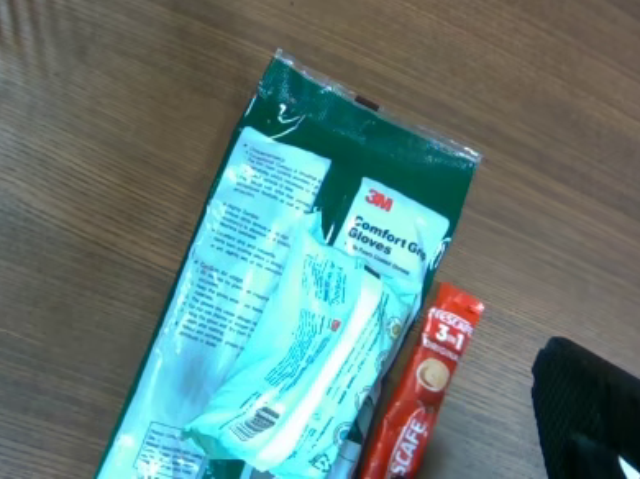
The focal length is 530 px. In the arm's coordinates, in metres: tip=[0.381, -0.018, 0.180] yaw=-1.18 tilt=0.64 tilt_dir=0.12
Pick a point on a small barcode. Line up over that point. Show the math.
Small barcode: at (265, 415)
Where the gripper would land: (184, 305)
Gap right in the picture ≈ 0.036 m
Gap up in the picture ≈ -0.047 m
Picture right, in the arm's axes = (cos(yaw), sin(yaw)) = (cos(-1.18), sin(-1.18)) = (0.381, -0.925)
Picture up, in the arm's axes = (-sin(yaw), cos(yaw)) = (0.925, 0.381)
Move = gap right × picture right + gap up × picture up = 0.036 × (0.381, -0.925) + (-0.047) × (0.925, 0.381) = (-0.030, -0.051) m
Target = tip + move = (0.381, -0.018) + (-0.030, -0.051) = (0.351, -0.069) m
Distance to move = √((-0.030)² + (-0.051)²) = 0.059 m
Lined up to begin with (within 0.02 m)? 0.059 ≥ 0.02, so no
